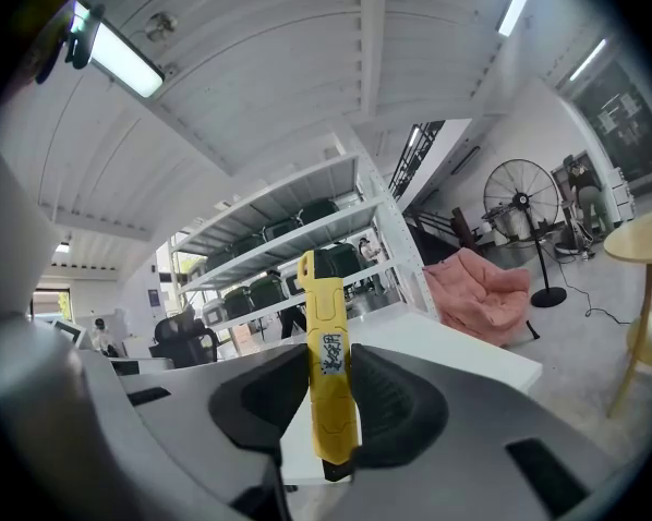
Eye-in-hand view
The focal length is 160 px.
| d(the spot at pixel (345, 174), the spot at pixel (249, 210)) (feet) | 3.1 |
| depth of the spot at pixel (345, 174) (feet) | 4.7 |
| camera range to the spot at pixel (291, 213) (feet) | 5.9 |
| the spot at pixel (308, 154) to the spot at pixel (291, 213) dist (feet) | 3.0 |
| the spot at pixel (308, 154) depth value (feet) | 6.5 |
| real distance the spot at pixel (294, 157) to the spot at pixel (364, 273) (feet) | 6.0 |
| depth to the spot at pixel (400, 184) (feet) | 18.7 |
| measured depth of the spot at pixel (249, 210) (feet) | 4.6 |
